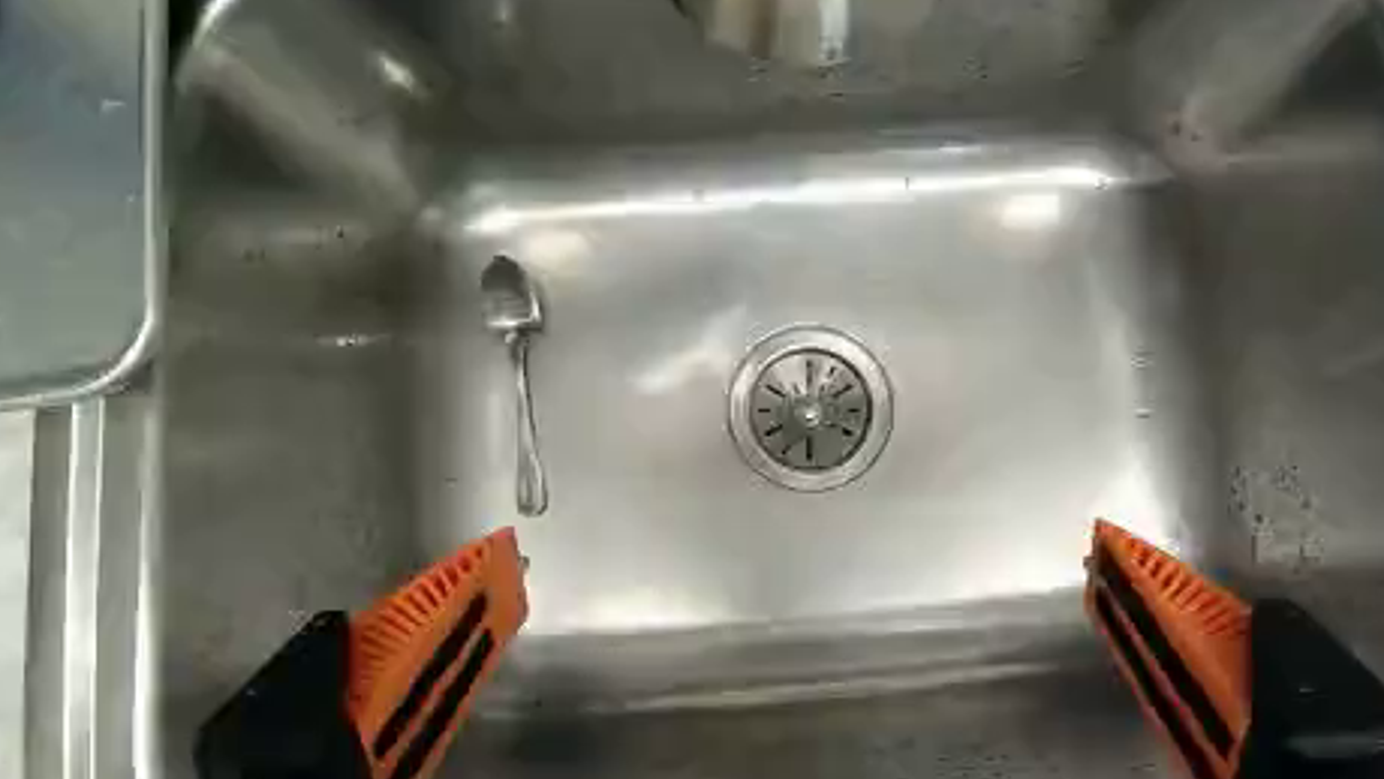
Width across the round drain, please. Tell me briefly.
Answer: Something like 114 mm.
Say the depth of the round drain. Tell me briefly.
Answer: About 506 mm from the camera.
